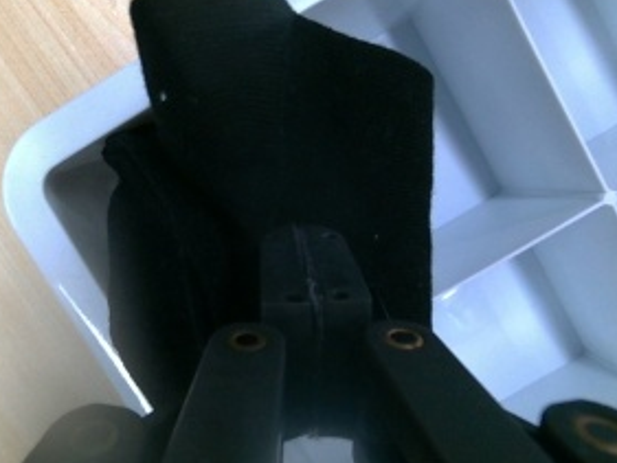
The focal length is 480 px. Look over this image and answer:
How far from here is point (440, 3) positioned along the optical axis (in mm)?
153

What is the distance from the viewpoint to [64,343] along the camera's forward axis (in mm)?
175

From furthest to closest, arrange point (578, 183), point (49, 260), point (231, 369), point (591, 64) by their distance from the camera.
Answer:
point (591, 64) > point (578, 183) > point (49, 260) > point (231, 369)

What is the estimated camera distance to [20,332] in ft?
0.567

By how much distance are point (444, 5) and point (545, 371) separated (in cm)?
14.3

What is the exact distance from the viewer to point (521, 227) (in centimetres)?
14.6

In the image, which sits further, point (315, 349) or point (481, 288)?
point (481, 288)

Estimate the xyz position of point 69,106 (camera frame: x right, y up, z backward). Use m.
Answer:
(-0.048, 0.025, -0.090)

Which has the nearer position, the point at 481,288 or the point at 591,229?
the point at 591,229

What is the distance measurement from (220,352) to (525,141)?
125mm

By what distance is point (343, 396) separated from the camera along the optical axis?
0.269 ft

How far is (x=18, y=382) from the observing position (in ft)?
0.573

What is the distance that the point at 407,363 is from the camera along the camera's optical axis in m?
0.067

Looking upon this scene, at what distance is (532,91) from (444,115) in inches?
1.78

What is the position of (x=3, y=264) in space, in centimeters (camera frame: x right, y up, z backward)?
(-11.6, -1.3, -16.9)

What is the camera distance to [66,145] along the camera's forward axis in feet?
0.299

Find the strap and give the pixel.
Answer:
(286, 104)

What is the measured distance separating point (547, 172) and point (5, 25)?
188 mm
